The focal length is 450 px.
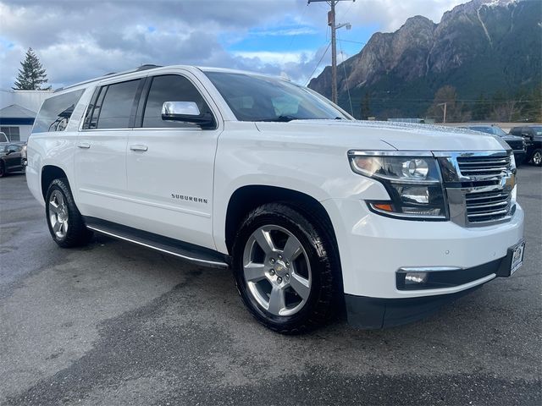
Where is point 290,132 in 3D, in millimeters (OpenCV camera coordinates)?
(129, -480, 3037)

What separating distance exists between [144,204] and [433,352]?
2.65 meters

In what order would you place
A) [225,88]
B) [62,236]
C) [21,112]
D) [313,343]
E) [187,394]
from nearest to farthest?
[187,394] < [313,343] < [225,88] < [62,236] < [21,112]

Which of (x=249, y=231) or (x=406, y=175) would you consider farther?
(x=249, y=231)

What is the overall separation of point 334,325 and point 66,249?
375cm

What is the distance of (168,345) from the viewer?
9.92 ft

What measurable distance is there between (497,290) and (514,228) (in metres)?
1.28

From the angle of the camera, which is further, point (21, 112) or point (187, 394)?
point (21, 112)

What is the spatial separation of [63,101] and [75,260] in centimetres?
205

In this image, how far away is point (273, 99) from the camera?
3967mm

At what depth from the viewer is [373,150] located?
2568 millimetres

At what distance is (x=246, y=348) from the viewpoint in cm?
297

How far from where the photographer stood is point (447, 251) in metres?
2.51

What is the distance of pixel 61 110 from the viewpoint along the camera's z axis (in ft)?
18.3

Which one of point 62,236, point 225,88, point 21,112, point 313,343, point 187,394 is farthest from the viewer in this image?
point 21,112

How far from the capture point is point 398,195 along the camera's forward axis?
2523 millimetres

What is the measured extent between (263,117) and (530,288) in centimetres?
282

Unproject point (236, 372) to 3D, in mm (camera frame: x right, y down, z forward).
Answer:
(-206, 1021, 2689)

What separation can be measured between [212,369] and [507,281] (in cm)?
299

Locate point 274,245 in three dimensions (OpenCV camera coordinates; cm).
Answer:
(3, 30, 314)

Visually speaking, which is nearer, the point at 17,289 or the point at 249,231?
the point at 249,231

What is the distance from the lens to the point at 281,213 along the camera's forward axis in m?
2.96

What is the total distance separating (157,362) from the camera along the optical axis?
2803 millimetres
